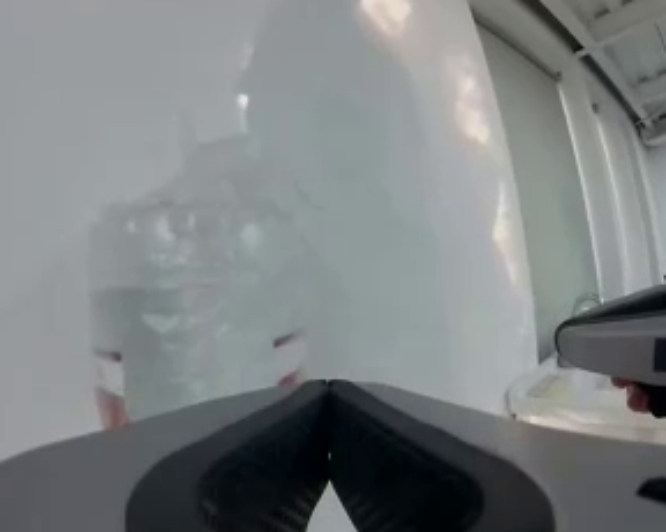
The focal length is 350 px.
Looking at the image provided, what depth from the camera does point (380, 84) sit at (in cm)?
81.6

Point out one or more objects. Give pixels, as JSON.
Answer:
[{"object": "bottle", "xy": [195, 290]}]

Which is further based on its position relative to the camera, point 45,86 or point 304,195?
point 304,195

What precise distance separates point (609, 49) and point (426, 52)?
2893 mm

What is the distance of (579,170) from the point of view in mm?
2354

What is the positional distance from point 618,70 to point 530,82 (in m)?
1.855

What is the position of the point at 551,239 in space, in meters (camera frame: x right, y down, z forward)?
(1.220, -0.121, 1.768)

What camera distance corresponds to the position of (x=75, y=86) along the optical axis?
1.394 ft

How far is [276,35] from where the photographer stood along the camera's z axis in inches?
25.40

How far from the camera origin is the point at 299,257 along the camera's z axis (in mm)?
646

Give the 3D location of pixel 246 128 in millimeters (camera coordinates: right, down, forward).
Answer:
(-161, -252, 597)

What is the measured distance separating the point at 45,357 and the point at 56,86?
15.92 inches

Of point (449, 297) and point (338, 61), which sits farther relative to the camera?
point (449, 297)

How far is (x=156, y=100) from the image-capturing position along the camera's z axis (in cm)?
50.2

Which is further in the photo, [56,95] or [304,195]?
[304,195]

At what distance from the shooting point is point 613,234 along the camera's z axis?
2.231 meters

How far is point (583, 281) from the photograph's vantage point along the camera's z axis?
6.793ft

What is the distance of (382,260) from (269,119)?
384 millimetres
